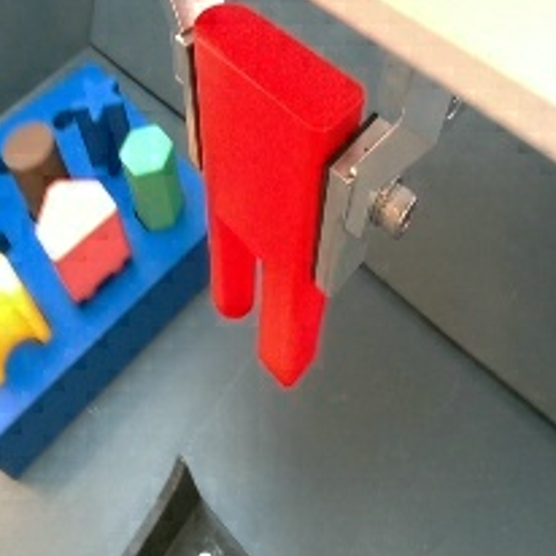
In three-dimensional space, how far apart are the spot at [341, 155] and the spot at [465, 333]? Answer in m. -> 0.289 metres
How far away does the spot at [516, 527] sit from the point where this was shot? Answer in m. -> 0.307 metres
how far is the spot at [322, 376] from the spot at [141, 503] in real life
Answer in m. -> 0.160 metres
